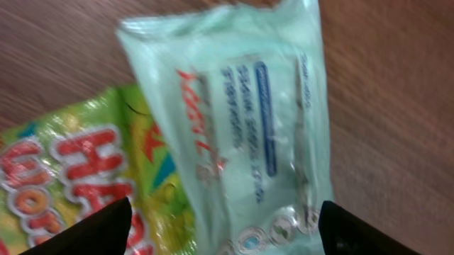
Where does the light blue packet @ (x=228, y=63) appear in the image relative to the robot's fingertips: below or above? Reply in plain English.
In the image, the light blue packet @ (x=228, y=63) is above the robot's fingertips.
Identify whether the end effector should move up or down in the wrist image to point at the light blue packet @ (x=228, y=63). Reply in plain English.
That's a move up.
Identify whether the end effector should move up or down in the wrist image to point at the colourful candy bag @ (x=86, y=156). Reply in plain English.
That's a move up.
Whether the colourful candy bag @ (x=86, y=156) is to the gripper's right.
Nope.
